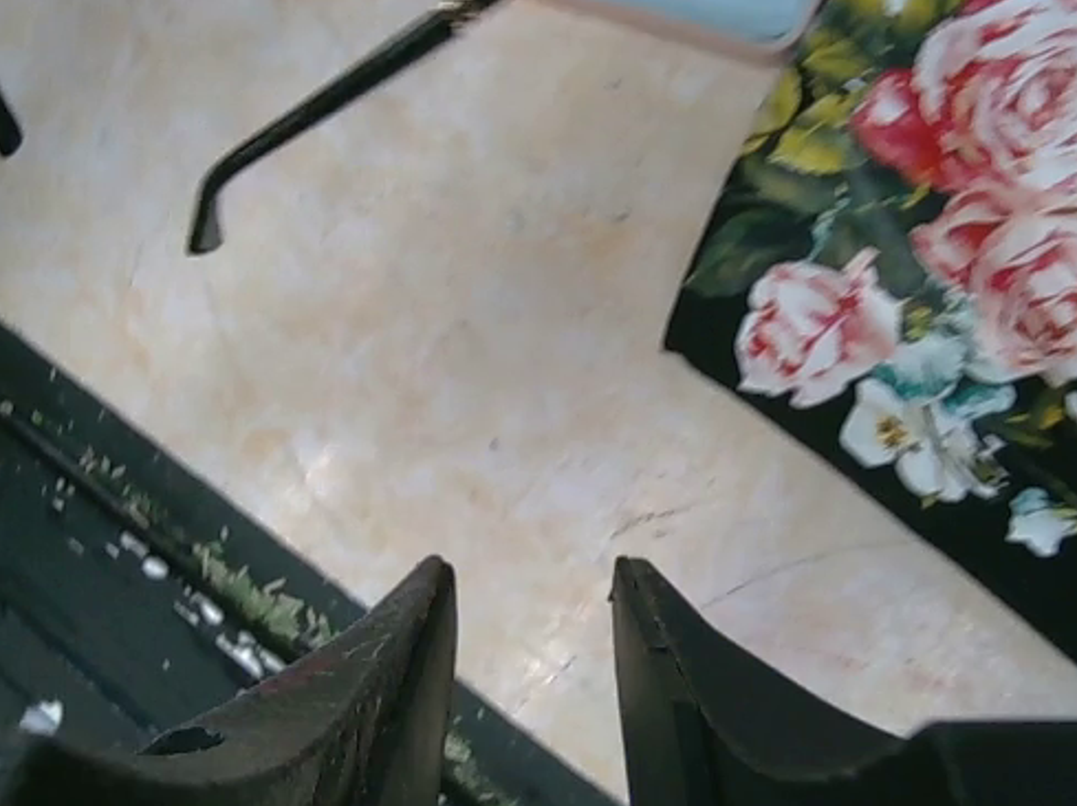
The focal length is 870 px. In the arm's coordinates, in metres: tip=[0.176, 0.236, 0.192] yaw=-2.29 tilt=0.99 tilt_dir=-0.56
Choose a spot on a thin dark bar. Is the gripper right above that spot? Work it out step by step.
Thin dark bar: at (254, 148)
Spot straight below the gripper: (659, 552)
Offset right in the picture: about -0.176 m
Offset up in the picture: about 0.175 m
Picture right, in the arm's axes = (cos(yaw), sin(yaw)) = (cos(-2.29), sin(-2.29)) = (-0.659, -0.752)
Picture up, in the arm's axes = (-sin(yaw), cos(yaw)) = (0.752, -0.659)
Move = offset right * picture right + offset up * picture up = -0.176 * (-0.659, -0.752) + 0.175 * (0.752, -0.659) = (0.248, 0.017) m
Goal = tip + move = (0.176, 0.236) + (0.248, 0.017) = (0.424, 0.253) m
Distance to move = sqrt(0.248^2 + 0.017^2) = 0.249 m
Lined up (within 0.02 m)? 0.249 >= 0.02, so no
